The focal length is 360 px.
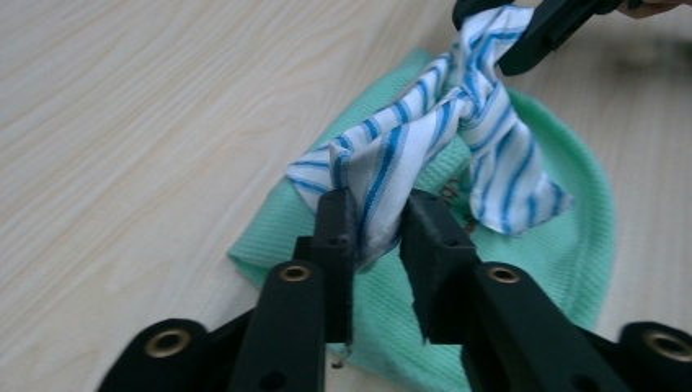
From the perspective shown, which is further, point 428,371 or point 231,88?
point 231,88

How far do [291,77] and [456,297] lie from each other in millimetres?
190

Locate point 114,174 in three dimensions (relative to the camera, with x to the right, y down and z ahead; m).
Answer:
(-0.121, -0.012, 0.184)

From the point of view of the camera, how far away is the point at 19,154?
0.614 ft

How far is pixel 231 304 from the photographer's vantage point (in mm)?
153

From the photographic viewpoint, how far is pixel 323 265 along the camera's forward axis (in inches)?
2.94

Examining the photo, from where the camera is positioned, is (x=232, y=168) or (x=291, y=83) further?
(x=291, y=83)

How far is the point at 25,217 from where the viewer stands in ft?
0.553

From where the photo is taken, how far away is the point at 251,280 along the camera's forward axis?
0.157m

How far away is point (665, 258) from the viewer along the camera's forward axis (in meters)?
0.175

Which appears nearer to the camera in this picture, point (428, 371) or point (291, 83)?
point (428, 371)

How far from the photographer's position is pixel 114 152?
0.625 feet

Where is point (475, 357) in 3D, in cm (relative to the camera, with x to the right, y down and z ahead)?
(2.5, 3.2, 6.9)

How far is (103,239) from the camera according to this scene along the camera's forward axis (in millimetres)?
165

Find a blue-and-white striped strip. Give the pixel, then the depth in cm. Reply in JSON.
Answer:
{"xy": [425, 139], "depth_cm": 9.1}

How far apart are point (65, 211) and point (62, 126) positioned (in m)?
0.058

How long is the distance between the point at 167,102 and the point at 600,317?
254 mm

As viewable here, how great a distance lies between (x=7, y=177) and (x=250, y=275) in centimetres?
13.9
